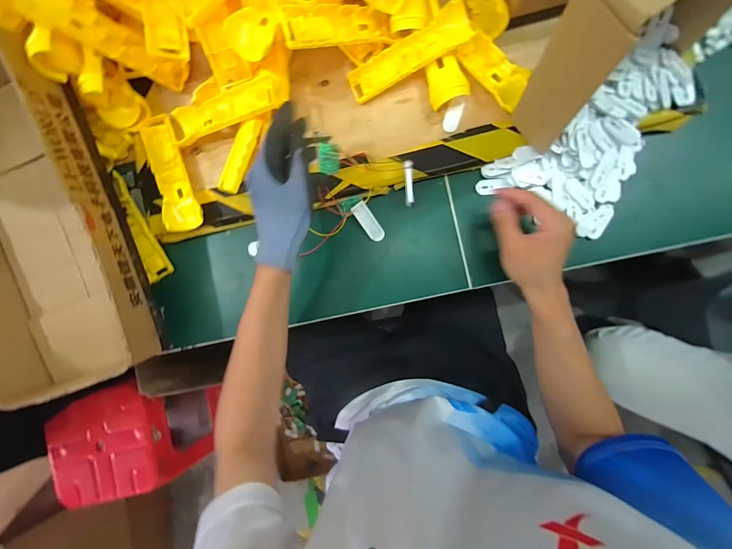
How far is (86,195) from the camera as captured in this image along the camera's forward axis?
1.275 feet

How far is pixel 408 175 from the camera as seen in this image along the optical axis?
0.418 m

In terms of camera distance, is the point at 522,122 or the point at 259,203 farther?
the point at 522,122

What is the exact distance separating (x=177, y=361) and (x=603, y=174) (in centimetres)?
83.1

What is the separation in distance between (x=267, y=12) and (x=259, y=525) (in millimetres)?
545

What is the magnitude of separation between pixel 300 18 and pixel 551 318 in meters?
0.456

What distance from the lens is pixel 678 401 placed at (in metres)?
0.590

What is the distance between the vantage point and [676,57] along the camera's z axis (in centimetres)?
38.8

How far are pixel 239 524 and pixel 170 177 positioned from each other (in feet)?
1.375

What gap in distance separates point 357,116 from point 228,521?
482 mm

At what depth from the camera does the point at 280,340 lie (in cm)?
38.4

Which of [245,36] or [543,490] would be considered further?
[245,36]

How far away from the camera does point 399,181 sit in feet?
1.462

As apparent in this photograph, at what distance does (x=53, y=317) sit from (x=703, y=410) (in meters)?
1.075

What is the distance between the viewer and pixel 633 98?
0.389 m

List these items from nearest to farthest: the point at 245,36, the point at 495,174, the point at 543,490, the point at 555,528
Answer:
the point at 555,528, the point at 543,490, the point at 245,36, the point at 495,174

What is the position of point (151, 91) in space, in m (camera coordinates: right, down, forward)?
(-0.309, -0.264, 0.467)

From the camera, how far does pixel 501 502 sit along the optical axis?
29.3 cm

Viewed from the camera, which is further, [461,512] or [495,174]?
[495,174]

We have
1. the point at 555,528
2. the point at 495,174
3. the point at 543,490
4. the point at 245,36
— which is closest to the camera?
the point at 555,528

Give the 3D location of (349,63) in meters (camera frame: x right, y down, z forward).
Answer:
(-0.024, -0.295, 0.453)

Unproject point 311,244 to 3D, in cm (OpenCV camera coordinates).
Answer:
(-8.0, -4.3, 47.3)

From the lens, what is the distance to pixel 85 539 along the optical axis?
2.827 feet
